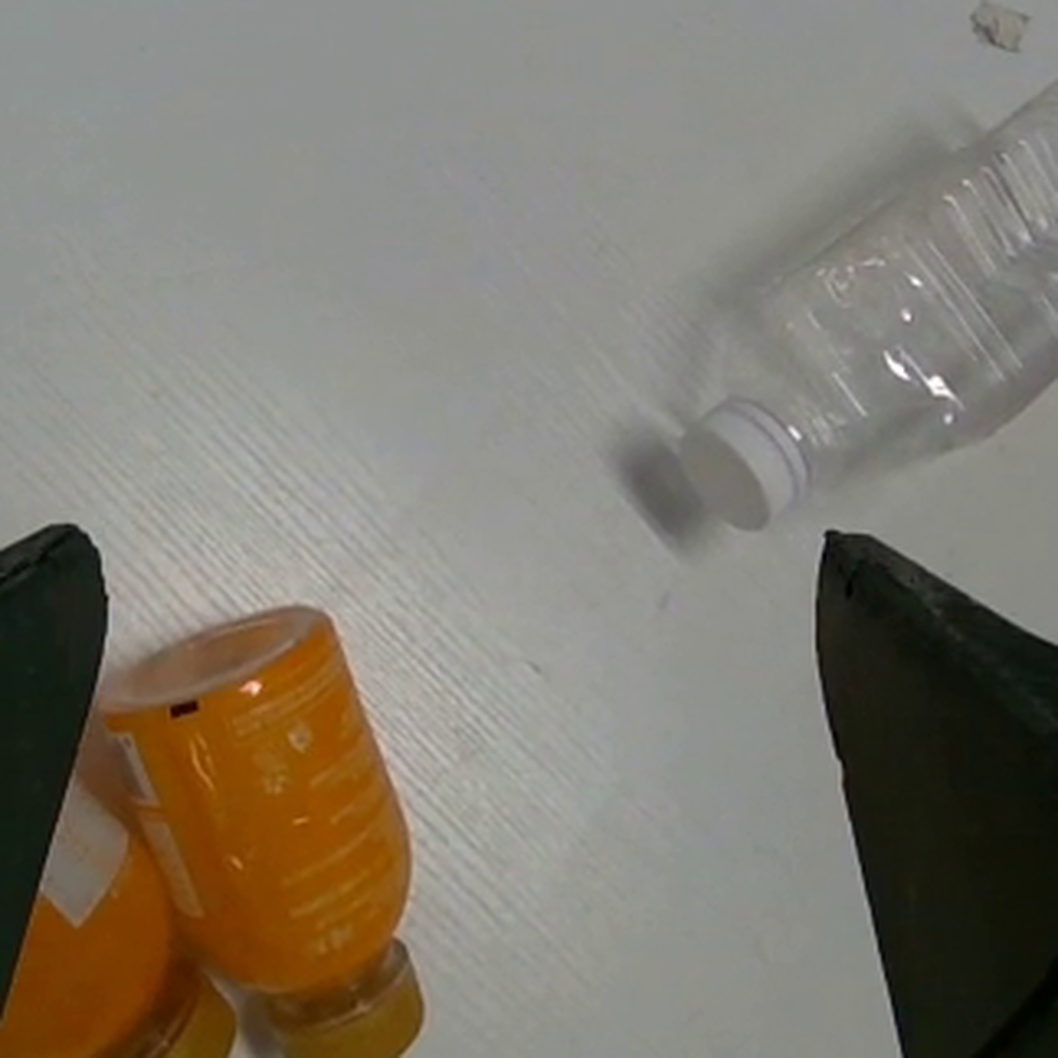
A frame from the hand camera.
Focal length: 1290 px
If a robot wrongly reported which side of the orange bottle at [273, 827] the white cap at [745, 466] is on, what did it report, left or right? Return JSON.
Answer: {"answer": "left"}
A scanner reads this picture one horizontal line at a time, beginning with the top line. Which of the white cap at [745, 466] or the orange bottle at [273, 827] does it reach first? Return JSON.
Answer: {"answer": "the white cap"}
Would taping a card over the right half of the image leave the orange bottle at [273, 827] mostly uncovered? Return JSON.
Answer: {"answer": "yes"}
